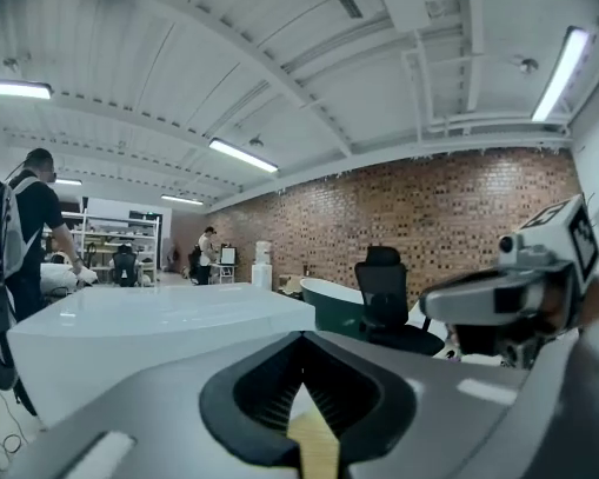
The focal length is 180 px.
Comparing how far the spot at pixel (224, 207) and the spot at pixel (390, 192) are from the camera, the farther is the spot at pixel (224, 207).
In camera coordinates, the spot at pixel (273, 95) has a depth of 1.82 metres.
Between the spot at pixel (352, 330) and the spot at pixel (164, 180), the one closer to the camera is the spot at pixel (352, 330).
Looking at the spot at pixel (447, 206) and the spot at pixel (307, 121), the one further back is the spot at pixel (307, 121).
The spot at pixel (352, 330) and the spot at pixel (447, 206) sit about 2.00 metres from each other.
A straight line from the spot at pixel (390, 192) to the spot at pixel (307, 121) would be 1.56 metres long.
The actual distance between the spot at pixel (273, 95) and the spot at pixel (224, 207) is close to 3.66 metres.
